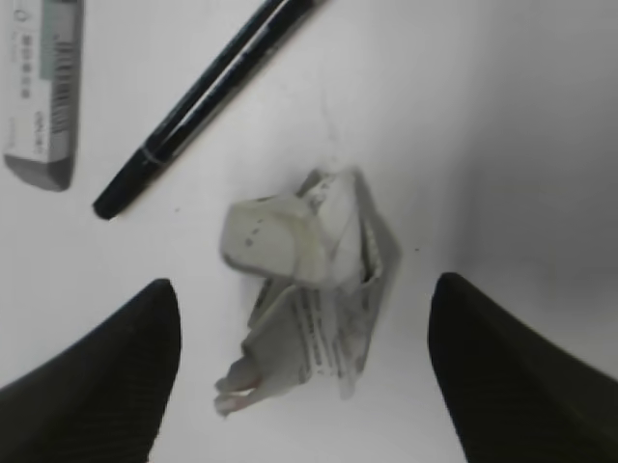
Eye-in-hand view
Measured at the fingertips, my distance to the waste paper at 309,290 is 7mm.
